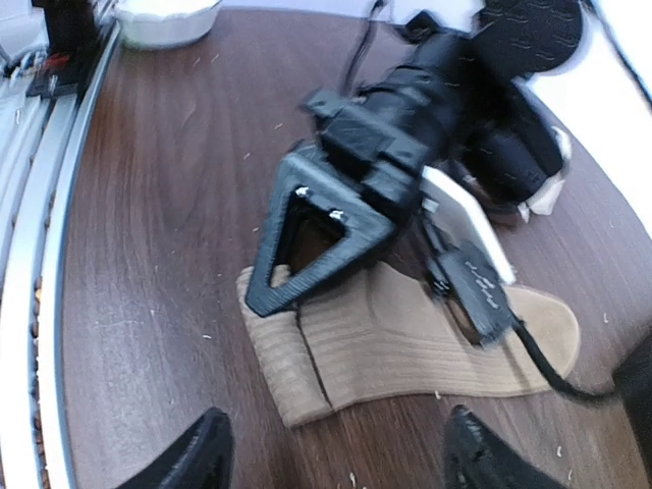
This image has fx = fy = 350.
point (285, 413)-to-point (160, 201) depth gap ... 54 millimeters
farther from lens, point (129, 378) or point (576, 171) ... point (576, 171)
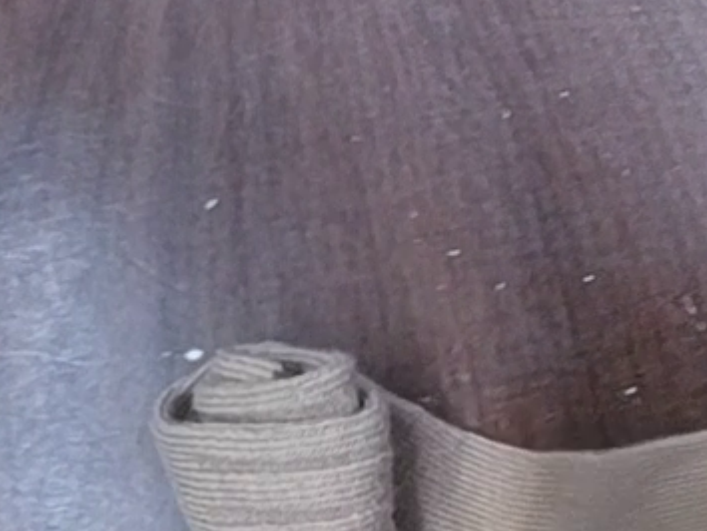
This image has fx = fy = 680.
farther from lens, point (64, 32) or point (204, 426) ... point (64, 32)
